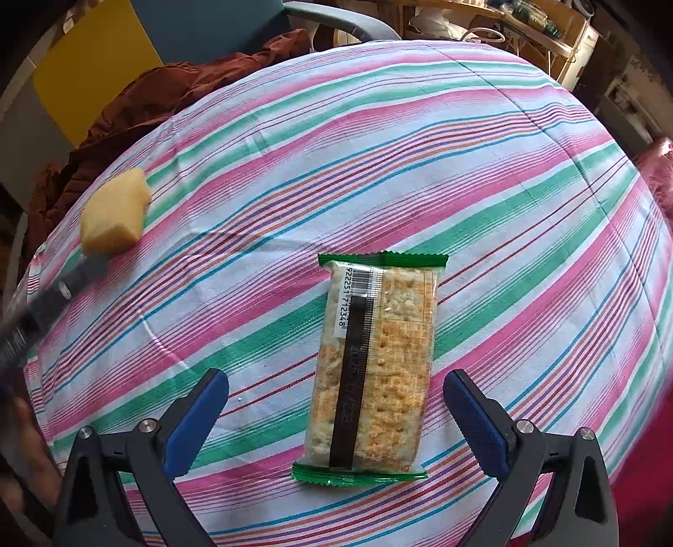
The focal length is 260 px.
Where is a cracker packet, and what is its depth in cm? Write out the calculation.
Pixel: (372, 366)
Edges: (316, 363), (431, 374)
Size in pixels = √((431 - 316)² + (374 - 363)²) = 116 px
Real size ≈ 5.1 cm
Distance = focal length · real size / size in pixels = 260 · 5.1 / 116 = 11.4 cm
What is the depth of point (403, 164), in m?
0.160
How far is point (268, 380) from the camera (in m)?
0.132
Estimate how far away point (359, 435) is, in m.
0.099
